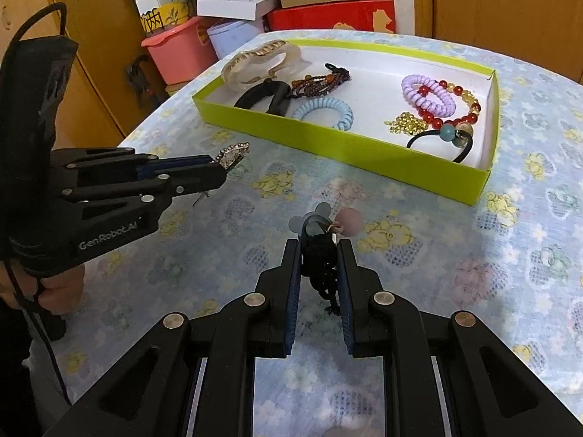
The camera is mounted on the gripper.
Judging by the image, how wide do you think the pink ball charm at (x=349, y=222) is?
0.015 m
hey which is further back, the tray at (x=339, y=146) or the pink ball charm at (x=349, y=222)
the tray
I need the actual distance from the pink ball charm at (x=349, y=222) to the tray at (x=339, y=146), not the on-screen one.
0.065 m
